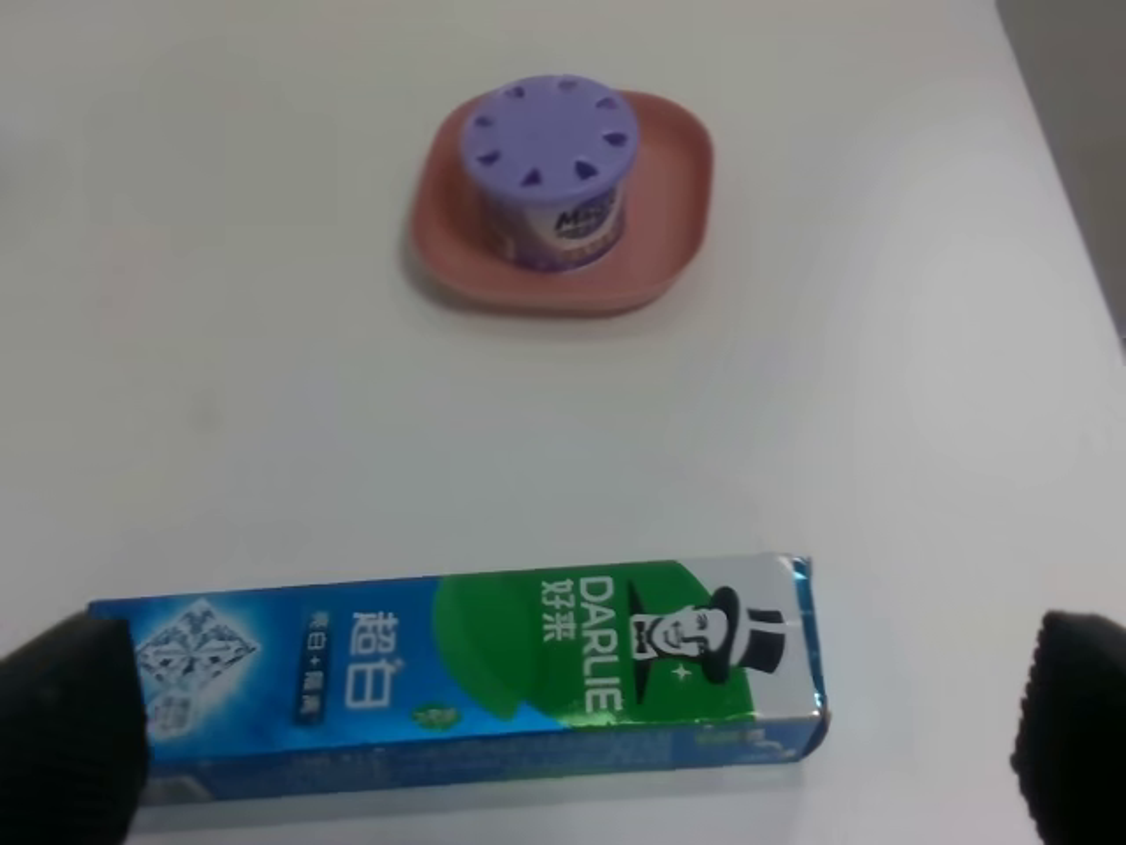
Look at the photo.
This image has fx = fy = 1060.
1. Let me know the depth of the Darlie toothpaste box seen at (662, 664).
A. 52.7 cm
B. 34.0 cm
B. 34.0 cm
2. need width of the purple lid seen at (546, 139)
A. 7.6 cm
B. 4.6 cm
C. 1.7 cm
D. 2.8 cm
A. 7.6 cm
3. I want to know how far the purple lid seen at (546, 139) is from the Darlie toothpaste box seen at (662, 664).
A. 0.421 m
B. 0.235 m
B. 0.235 m
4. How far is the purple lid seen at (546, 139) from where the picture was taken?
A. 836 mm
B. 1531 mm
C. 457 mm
C. 457 mm
